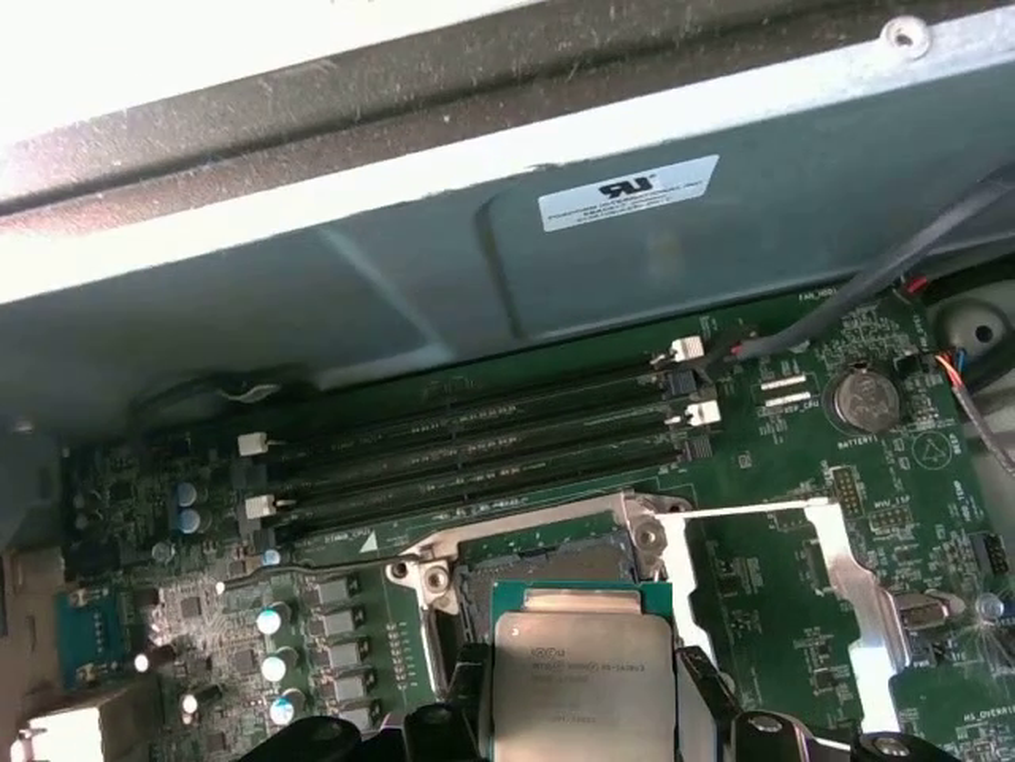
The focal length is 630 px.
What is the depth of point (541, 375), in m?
0.213
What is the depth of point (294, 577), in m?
0.212
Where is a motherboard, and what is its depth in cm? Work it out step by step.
Position in the image: (294, 559)
Edges: (67, 526), (988, 524)
Size in the image = √((988 − 67)² + (526 − 524)²) = 921 px
True size ≈ 30.5 cm
Distance from the camera = focal length × true size / size in the image = 630 × 30.5 / 921 = 20.9 cm
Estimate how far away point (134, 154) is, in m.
0.070
